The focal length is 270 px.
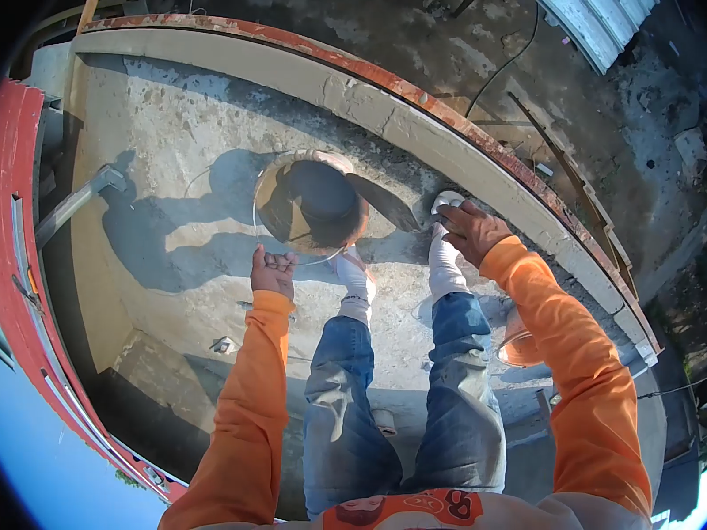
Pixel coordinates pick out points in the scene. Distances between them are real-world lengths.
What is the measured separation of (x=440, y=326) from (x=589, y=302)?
2.487ft

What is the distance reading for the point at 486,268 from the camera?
32.6 cm

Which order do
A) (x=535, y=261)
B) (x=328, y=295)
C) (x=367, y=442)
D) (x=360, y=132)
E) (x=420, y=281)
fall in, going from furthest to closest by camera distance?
(x=328, y=295) → (x=420, y=281) → (x=360, y=132) → (x=367, y=442) → (x=535, y=261)

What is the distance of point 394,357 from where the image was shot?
1.214 metres

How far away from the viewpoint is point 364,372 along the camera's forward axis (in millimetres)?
563

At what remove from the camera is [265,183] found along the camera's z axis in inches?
21.56

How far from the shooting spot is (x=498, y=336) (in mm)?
974

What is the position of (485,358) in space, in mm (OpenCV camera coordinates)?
(235, 167, 424)

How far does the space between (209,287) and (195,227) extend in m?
0.362

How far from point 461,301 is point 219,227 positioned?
80.9cm

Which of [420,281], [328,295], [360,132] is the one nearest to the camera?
[360,132]

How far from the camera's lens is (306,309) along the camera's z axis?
1.086 m

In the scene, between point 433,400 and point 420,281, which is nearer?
point 433,400

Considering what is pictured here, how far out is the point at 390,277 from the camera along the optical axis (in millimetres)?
868

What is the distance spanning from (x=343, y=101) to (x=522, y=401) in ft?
6.342

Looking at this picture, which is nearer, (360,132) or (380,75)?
(380,75)

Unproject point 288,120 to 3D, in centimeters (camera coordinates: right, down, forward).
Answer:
(-16.5, -35.7, 59.2)

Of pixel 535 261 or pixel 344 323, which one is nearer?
pixel 535 261

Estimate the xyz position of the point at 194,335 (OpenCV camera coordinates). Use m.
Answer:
(-1.112, 0.473, 1.603)

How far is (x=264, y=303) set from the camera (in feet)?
1.333

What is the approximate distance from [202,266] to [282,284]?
787mm

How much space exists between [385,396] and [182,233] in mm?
1453

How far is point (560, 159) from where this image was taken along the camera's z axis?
1.544m
